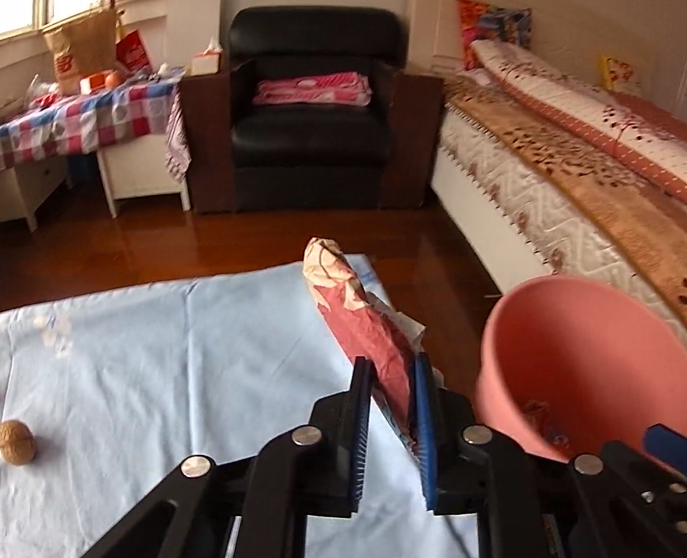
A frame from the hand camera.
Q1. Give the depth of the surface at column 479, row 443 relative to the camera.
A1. 0.072 m.

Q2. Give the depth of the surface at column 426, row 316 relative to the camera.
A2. 1.004 m.

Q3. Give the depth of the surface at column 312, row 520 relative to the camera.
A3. 0.187 m.

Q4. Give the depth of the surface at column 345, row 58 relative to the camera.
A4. 1.425 m.

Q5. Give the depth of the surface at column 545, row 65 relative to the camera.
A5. 1.186 m.

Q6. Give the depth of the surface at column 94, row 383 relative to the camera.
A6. 0.244 m.

